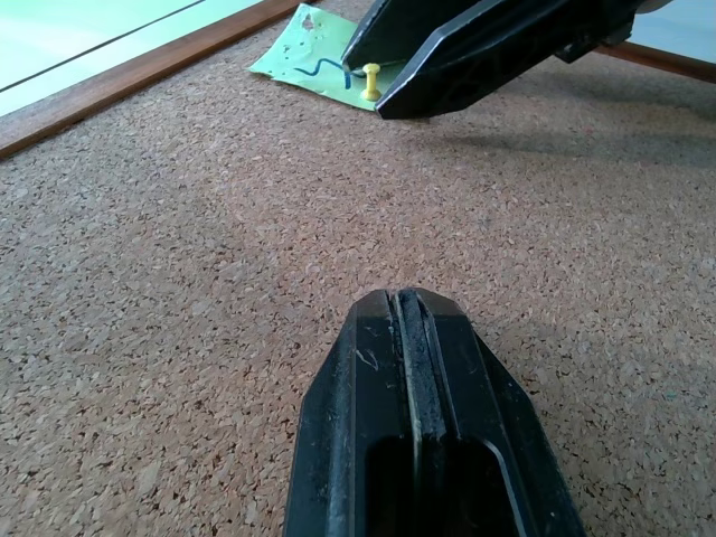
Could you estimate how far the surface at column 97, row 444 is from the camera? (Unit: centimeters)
I'd estimate 8.6cm.
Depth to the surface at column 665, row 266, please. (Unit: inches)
Depth: 5.0in.
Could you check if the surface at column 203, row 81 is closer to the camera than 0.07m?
no
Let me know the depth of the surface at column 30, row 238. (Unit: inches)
Estimated at 4.7in.
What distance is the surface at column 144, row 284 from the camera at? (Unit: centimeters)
The depth is 11.2cm.
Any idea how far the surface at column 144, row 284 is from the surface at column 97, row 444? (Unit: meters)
It comes to 0.041m.
